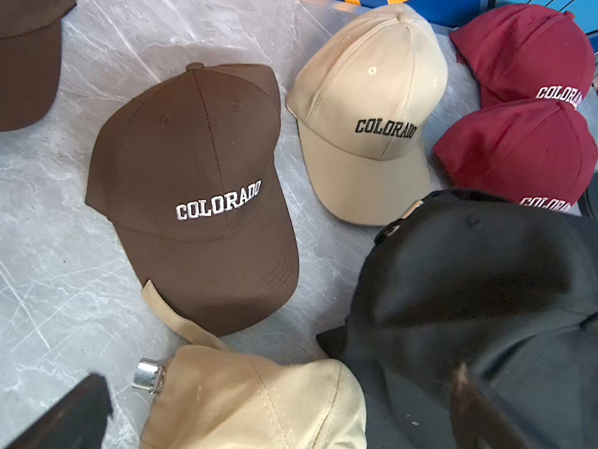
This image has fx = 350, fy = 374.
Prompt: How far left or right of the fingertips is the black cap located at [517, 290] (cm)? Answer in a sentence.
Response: For the fingers to line up with the black cap located at [517, 290], the hand should shift 12.9 centimeters right.

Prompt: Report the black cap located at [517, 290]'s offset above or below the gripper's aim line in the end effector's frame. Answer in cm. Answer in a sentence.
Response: The up/down offset of the black cap located at [517, 290] from the tool axis, in gripper coordinates, is 4.5 centimeters down.

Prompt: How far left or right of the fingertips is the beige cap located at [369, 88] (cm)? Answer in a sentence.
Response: For the fingers to line up with the beige cap located at [369, 88], the hand should shift 9.2 centimeters right.

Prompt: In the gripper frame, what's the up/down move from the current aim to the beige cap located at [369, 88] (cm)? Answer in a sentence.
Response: Seen from the wrist camera, the beige cap located at [369, 88] sits off the gripper axis vertically, at 1.0 centimeters up.

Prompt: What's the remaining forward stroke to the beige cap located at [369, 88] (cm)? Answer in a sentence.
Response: For the fingertips to be even with the beige cap located at [369, 88], the arm must advance 31.8 centimeters.

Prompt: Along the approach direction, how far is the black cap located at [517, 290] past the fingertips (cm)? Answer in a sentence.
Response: In the pointing direction, the distance still to close between the jaws and the black cap located at [517, 290] is 8.8 centimeters.

